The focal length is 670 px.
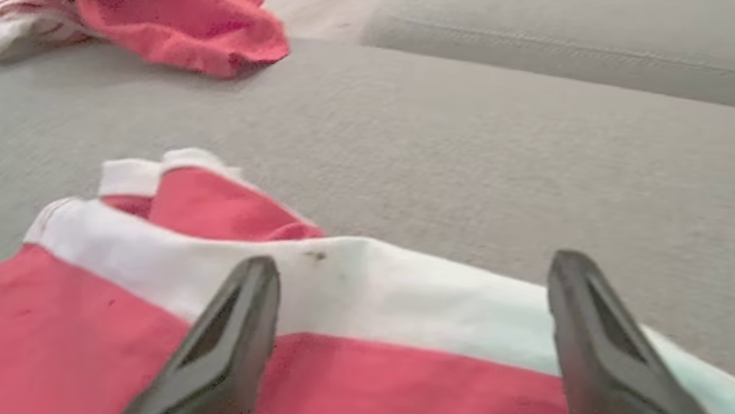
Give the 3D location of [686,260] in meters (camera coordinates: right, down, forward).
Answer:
(0.126, 0.021, 0.258)

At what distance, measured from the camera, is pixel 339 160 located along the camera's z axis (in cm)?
33.5

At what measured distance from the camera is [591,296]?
9.5cm

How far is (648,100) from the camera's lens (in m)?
0.396

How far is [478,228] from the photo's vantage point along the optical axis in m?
0.282

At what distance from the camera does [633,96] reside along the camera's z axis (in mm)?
405

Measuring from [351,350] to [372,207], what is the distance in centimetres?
13.6

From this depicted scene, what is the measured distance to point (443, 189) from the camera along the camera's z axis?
1.012 ft

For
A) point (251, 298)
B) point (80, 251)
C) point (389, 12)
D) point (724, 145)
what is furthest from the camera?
point (389, 12)

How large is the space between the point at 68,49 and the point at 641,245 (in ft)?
1.380

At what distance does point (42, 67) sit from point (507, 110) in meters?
0.316

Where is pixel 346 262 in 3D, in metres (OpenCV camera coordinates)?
(-0.006, 0.015, 0.177)

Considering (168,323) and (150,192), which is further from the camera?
(150,192)

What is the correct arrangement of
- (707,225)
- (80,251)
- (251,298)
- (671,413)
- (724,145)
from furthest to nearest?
(724,145) > (707,225) > (80,251) > (251,298) > (671,413)

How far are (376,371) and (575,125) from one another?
242 millimetres

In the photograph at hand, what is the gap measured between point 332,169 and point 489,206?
0.080m

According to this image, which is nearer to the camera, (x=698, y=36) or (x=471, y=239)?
(x=471, y=239)

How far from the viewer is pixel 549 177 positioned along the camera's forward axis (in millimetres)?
312

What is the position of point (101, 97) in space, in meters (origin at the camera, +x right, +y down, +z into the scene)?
(-0.160, -0.066, 0.414)

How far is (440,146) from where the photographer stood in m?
0.342

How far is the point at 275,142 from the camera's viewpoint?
1.156ft

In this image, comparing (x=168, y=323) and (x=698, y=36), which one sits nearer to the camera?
(x=168, y=323)

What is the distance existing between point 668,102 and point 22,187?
0.357 metres
